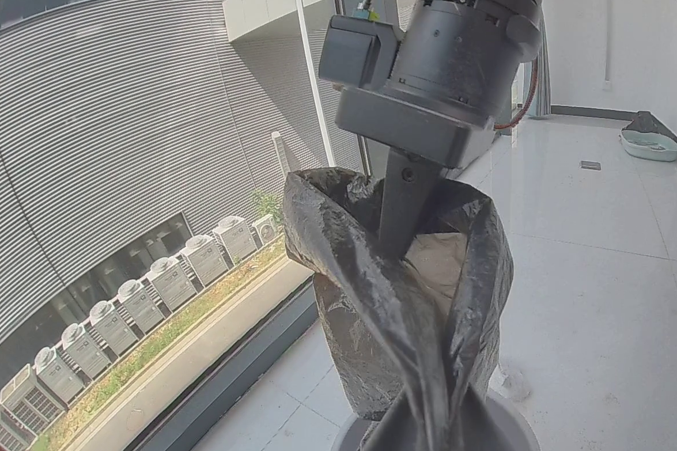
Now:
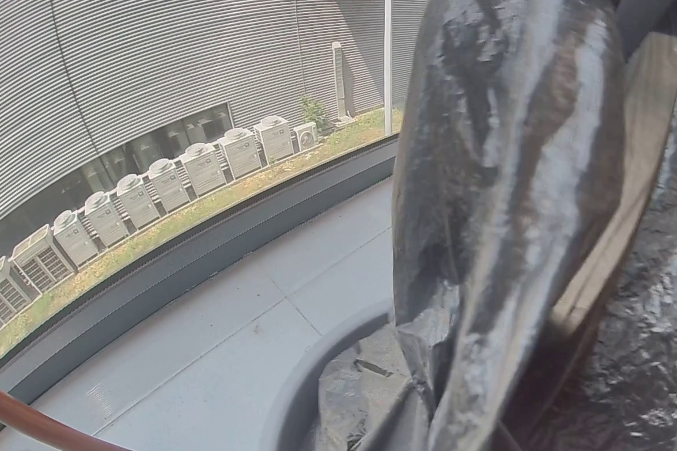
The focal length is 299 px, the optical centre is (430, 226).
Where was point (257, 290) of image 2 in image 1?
[277, 403]
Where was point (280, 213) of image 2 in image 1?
[277, 338]
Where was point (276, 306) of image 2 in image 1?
[296, 411]
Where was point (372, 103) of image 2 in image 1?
hidden
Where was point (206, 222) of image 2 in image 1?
[220, 358]
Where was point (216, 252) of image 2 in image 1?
[236, 382]
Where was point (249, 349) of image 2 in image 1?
[286, 448]
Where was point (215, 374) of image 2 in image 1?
out of view
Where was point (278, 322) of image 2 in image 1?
[301, 423]
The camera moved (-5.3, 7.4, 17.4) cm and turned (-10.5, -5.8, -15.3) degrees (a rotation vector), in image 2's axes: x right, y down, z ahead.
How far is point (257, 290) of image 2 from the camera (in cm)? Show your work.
In image 1: (277, 403)
Lens distortion: too large to triangulate
Estimated depth ≈ 46.5 cm
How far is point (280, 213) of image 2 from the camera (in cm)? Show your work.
In image 1: (277, 338)
Lens distortion: too large to triangulate
Estimated depth ≈ 54.8 cm
